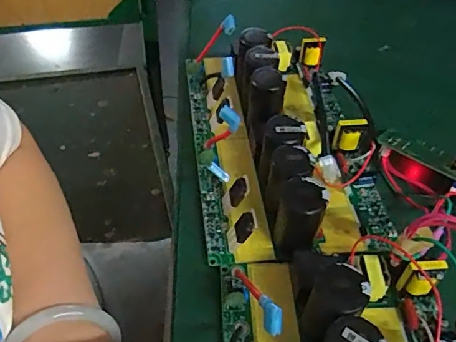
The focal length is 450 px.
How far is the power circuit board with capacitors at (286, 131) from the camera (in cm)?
37.0
